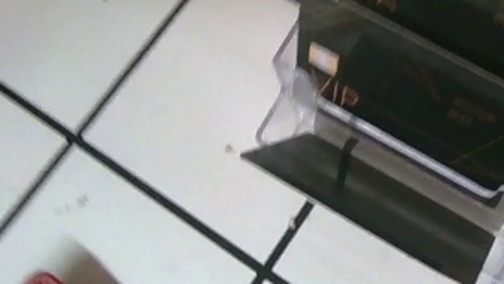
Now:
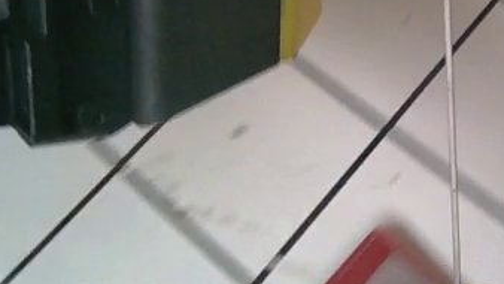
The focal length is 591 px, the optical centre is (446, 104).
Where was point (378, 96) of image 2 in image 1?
[69, 88]
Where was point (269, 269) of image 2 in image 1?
out of view
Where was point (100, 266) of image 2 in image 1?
out of view
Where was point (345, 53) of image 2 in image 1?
[29, 41]
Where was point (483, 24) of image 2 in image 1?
out of view
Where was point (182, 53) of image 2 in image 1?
out of view
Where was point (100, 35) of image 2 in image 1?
out of view
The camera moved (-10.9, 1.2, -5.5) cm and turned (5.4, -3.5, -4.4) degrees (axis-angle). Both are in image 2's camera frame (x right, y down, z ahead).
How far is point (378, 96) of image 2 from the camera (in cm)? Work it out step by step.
Match in image 1: (69, 88)
Lens distortion: small
Corrected for the turn = (69, 88) rotated by (-5.4, 3.5, 4.4) degrees = (118, 117)
Parallax in x = 118 − 378 = -260 px
Pixels from centre = 118 − 446 = -328 px
Depth = (focal length × move right − pixels from centre × move ahead) ÷ parallax = (591 × (-10.9) − (-328) × (-5.5)) ÷ (-260) = (-6441.9 − 1804) ÷ (-260) = -8245.9 ÷ (-260) = 31.7 cm
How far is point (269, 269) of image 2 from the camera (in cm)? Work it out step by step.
Match in image 1: out of view, so can't triangulate
Depth by eye ≈ 28.1 cm
